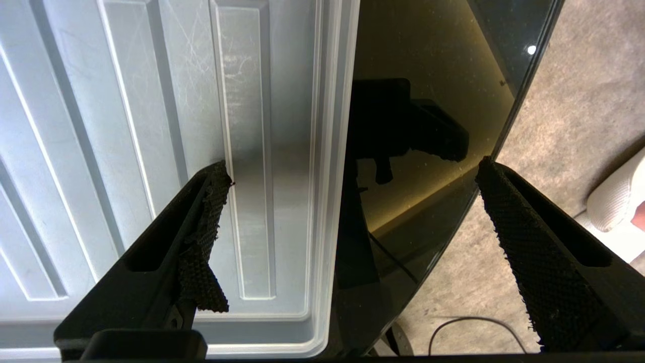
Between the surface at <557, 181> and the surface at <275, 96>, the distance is 686 millimetres.
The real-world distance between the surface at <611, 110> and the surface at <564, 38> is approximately 166 millimetres.
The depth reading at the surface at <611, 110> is 552 millimetres.
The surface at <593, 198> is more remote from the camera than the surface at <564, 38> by 108 millimetres.
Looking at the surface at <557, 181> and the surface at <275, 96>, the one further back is the surface at <557, 181>.
